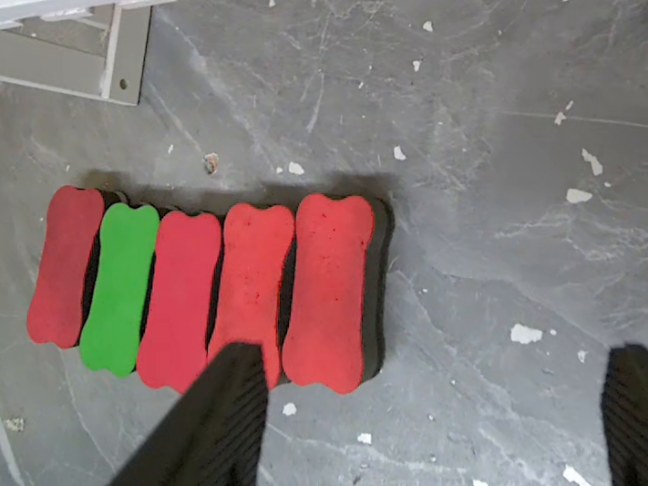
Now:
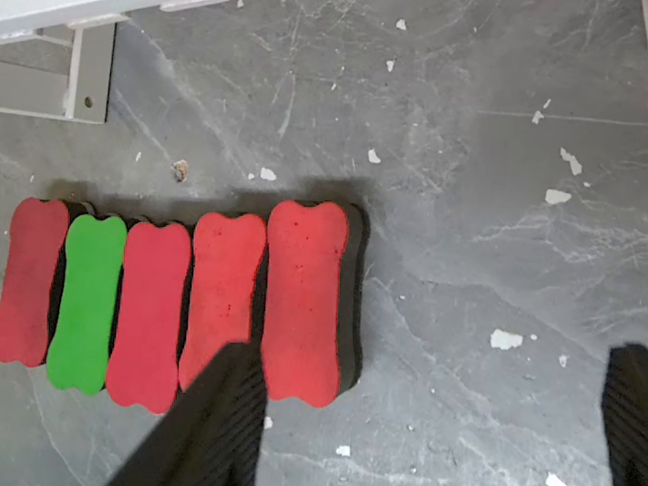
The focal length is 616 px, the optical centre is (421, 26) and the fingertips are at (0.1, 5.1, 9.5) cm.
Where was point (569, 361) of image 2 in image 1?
[587, 356]
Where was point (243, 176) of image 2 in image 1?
[272, 170]
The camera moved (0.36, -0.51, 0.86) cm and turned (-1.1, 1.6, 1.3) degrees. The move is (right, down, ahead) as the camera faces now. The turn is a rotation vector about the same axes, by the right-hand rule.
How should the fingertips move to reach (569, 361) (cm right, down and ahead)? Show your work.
In image 1: (587, 356)
Lens distortion: small
Corrected for the turn = (587, 356) rotated by (1.1, -1.6, -1.3) degrees = (574, 335)
Disparity in y = 335 − 361 = -26 px
Pixels from centre = 335 − 26 = 309 px
Depth = (focal length × move down − pixels from centre × move ahead) / disparity = (616 × (-0.51) − 309 × 0.86) / (-26) = (-314.16 − 265.74) / (-26) = -579.9 / (-26) = 22.3 cm
Right of the camera ≈ 5.3 cm
Down from the camera ≈ 11.3 cm
Offset = (right, down, depth) − fingertips = (5.3, 11.3, 22.3) − (0.1, 5.1, 9.5) = (5.2, 6.2, 12.8) cm
Would closing now pinch that exact spot? no
